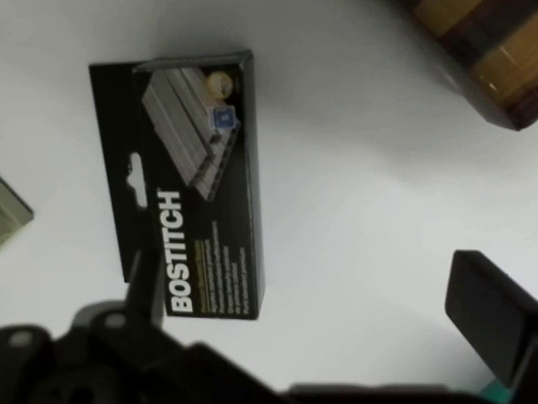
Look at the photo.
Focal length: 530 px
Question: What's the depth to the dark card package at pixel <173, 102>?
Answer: 19.9 centimeters

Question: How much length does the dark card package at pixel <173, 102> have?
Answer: 11.0 centimeters

